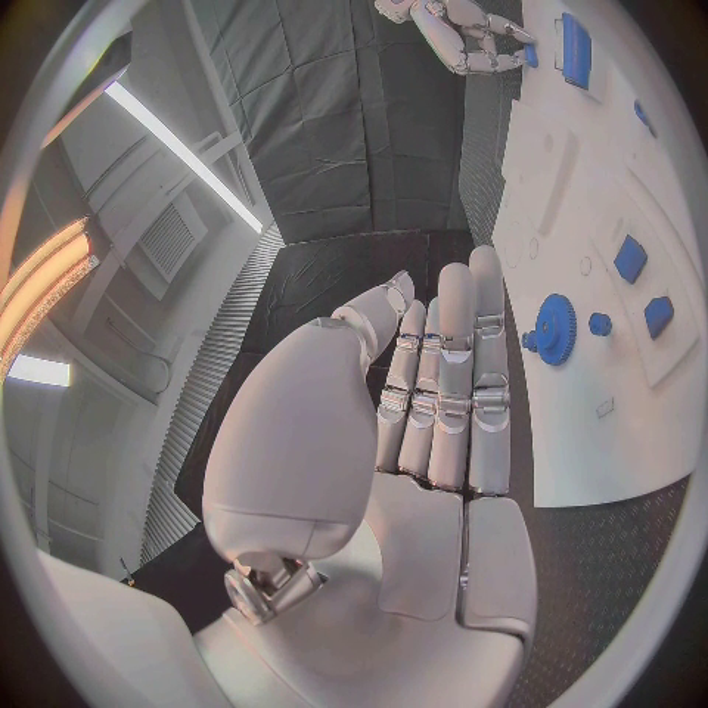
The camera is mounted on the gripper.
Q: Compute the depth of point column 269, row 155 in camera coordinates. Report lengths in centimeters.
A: Approximately 92.7 centimeters.
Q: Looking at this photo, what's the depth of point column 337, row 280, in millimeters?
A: Approximately 1115 millimeters.
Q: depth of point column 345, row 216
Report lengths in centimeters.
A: Approximately 119.2 centimeters.
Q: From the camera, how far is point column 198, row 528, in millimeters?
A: Approximately 580 millimeters.
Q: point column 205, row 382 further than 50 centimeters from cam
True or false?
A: True.
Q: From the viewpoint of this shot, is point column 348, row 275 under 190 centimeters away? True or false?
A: True.
